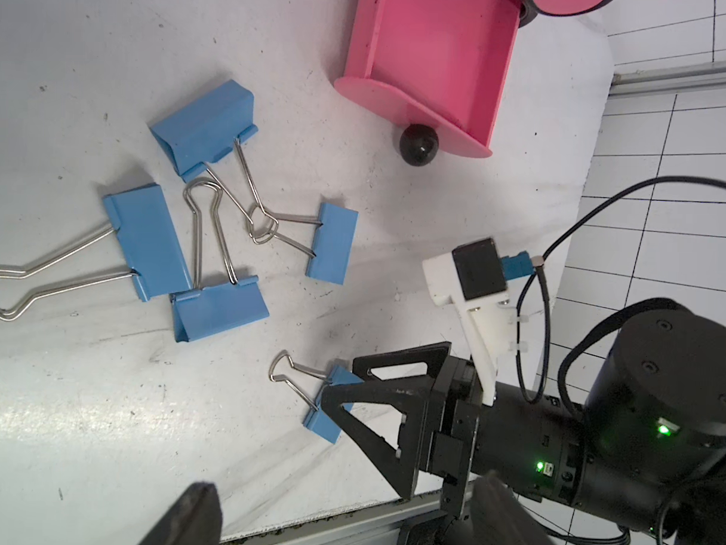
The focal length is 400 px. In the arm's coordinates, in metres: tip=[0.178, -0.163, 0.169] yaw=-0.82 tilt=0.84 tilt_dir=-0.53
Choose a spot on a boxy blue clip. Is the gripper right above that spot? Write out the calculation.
Boxy blue clip: pixel (196, 135)
Going straight down, the gripper lands at: (101, 319)
Offset right in the picture ≈ 0.050 m
Offset up in the picture ≈ 0.081 m
Picture right, in the arm's axes = (cos(yaw), sin(yaw)) = (cos(-0.82), sin(-0.82)) = (0.682, -0.731)
Picture up, in the arm's axes = (-sin(yaw), cos(yaw)) = (0.731, 0.682)
Move = offset right × picture right + offset up × picture up = 0.050 × (0.682, -0.731) + 0.081 × (0.731, 0.682) = (0.093, 0.019) m
New position = tip + move = (0.178, -0.163) + (0.093, 0.019) = (0.271, -0.144) m
Distance to move = √(0.093² + 0.019²) = 0.095 m
Lined up (within 0.02 m)? 0.095 ≥ 0.02, so no
